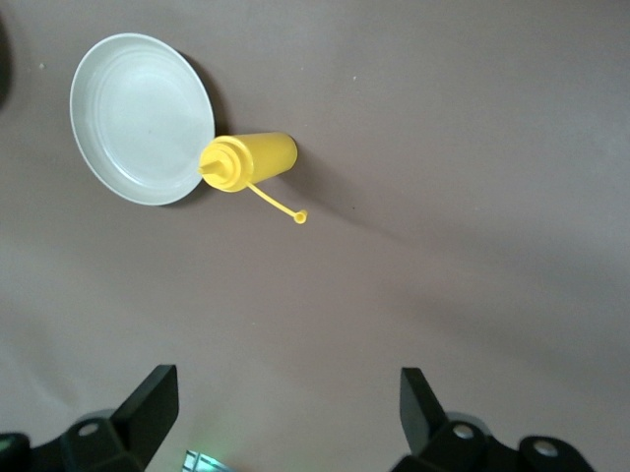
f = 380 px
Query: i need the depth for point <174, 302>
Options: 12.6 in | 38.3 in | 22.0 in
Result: 22.0 in
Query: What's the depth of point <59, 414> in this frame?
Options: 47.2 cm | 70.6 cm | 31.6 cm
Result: 70.6 cm
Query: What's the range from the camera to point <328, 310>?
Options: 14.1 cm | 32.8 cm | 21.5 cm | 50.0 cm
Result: 50.0 cm
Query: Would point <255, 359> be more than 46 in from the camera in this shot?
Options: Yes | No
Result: No
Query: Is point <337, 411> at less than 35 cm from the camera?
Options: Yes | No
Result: No
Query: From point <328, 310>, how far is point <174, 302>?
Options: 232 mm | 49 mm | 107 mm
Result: 232 mm
